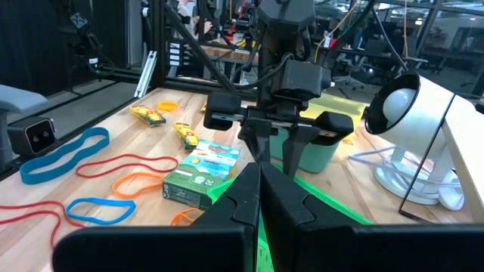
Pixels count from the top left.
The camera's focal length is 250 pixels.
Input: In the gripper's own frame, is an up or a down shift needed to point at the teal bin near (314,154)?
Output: down
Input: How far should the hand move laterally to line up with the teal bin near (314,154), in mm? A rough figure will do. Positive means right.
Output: +111
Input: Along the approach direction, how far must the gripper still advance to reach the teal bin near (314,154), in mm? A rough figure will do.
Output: 276
